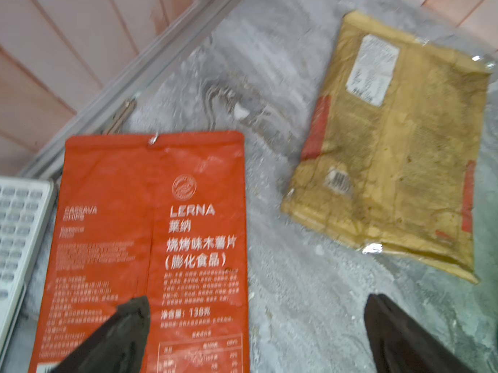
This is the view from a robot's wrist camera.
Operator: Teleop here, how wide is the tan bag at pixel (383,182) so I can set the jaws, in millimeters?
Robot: 197 millimetres
